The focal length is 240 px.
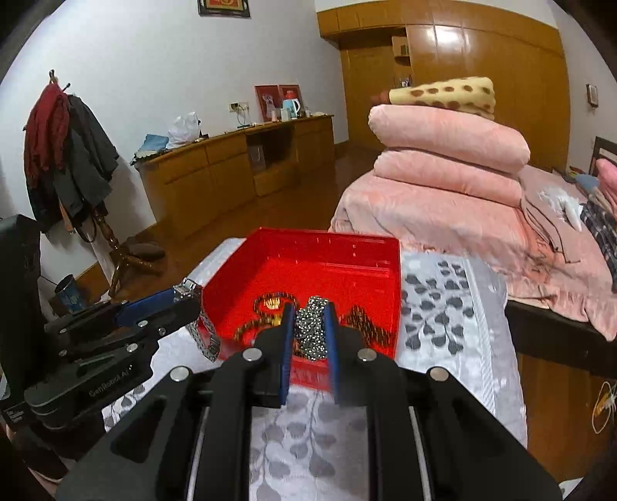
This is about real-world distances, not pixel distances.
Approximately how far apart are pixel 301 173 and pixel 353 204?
172.2 centimetres

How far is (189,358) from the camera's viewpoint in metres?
0.273

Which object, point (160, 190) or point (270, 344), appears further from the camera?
point (160, 190)

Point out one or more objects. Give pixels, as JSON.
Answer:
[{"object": "bunched silver chain necklace", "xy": [311, 333]}, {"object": "watch", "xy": [209, 345]}, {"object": "coat stand", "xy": [66, 154]}]

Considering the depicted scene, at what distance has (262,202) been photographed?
195.1 cm

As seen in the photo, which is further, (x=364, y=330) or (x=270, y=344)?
(x=364, y=330)

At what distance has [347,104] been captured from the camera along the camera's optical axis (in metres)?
3.408

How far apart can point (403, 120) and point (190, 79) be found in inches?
73.78

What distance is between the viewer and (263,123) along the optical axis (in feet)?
6.198

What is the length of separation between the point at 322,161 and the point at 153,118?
1875mm

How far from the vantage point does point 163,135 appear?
4.889 feet

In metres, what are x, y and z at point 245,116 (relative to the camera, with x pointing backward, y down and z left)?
(-2.088, -1.398, 0.657)

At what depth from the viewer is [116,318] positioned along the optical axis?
12.8 centimetres

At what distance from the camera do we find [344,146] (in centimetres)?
362.2

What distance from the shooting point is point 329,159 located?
107.44 inches

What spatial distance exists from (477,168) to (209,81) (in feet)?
7.233

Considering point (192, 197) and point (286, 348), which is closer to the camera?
point (286, 348)

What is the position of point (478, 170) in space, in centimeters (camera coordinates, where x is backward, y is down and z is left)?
(-66.3, -30.1, -61.4)
